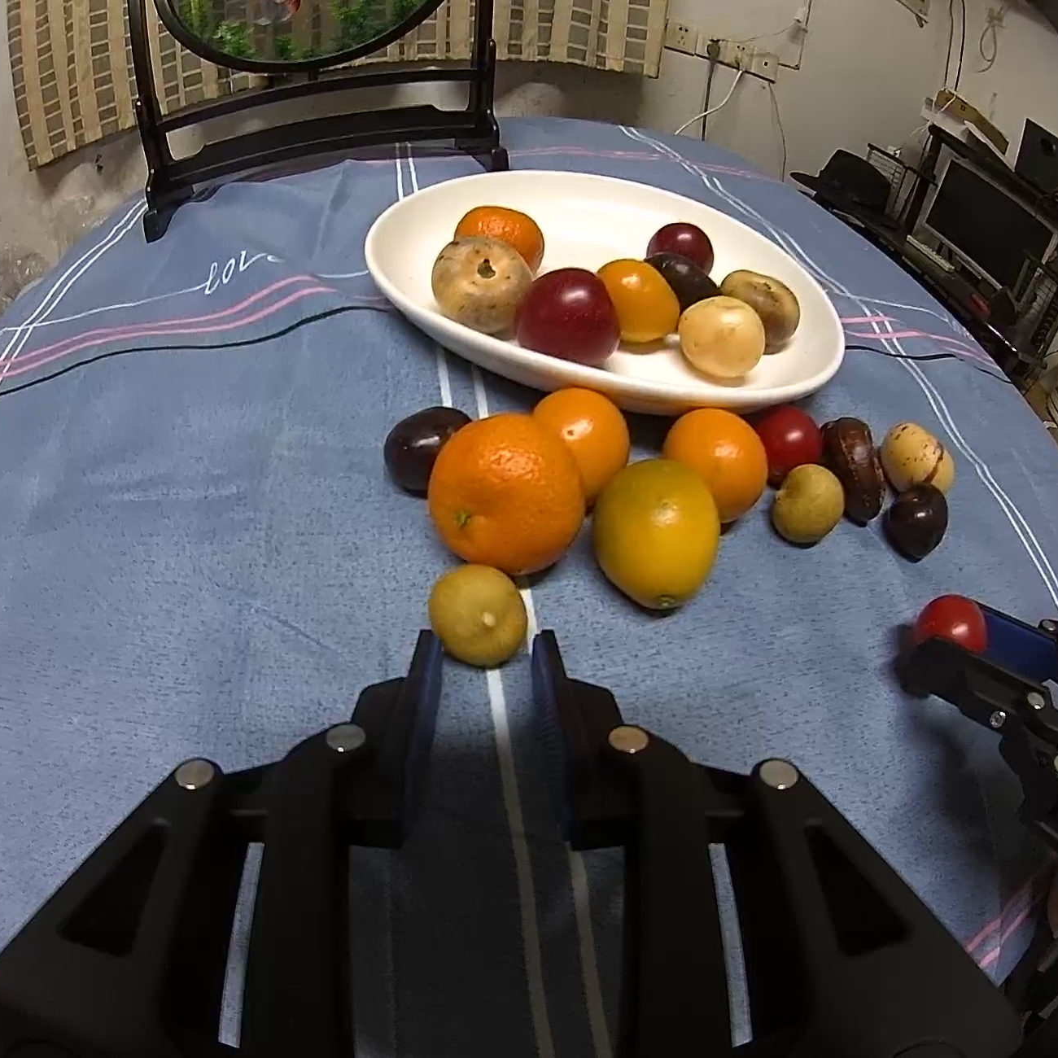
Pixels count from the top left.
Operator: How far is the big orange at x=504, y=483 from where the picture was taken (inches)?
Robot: 4.9 in
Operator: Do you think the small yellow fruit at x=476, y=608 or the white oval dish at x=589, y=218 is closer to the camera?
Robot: The small yellow fruit
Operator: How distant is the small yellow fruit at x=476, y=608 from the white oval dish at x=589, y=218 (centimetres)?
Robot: 29.2 cm
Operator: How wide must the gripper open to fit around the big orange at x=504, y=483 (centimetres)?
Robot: 4.2 cm
